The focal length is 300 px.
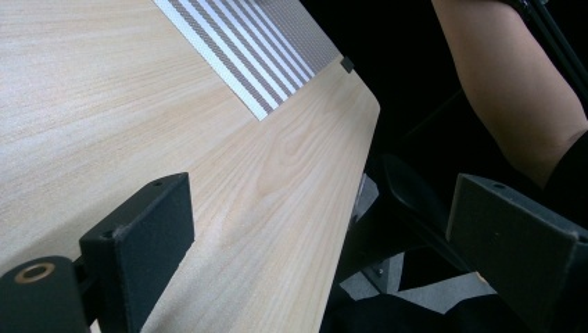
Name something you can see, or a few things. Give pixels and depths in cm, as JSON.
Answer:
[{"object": "forearm", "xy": [516, 83], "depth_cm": 29.2}]

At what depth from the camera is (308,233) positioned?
187mm

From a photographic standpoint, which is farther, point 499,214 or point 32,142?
point 32,142

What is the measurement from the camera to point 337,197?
234mm

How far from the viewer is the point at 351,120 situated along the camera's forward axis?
34.4cm

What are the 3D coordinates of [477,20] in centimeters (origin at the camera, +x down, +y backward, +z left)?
(-14.2, -28.8, -17.7)

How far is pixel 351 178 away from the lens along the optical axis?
26.9cm

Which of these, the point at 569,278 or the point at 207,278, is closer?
the point at 569,278

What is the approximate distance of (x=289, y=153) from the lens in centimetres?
21.7

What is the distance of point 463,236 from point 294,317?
0.091 m

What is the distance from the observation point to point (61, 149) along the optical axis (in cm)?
11.0

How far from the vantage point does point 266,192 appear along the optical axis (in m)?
0.180

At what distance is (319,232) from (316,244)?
1.1 centimetres

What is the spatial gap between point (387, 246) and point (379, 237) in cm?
1.9

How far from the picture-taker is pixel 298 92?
0.922 feet

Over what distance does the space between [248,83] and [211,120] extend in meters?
0.062

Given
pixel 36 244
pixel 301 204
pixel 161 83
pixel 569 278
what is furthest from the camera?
pixel 301 204

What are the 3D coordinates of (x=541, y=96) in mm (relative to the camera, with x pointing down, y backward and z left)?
(-68, -289, -240)
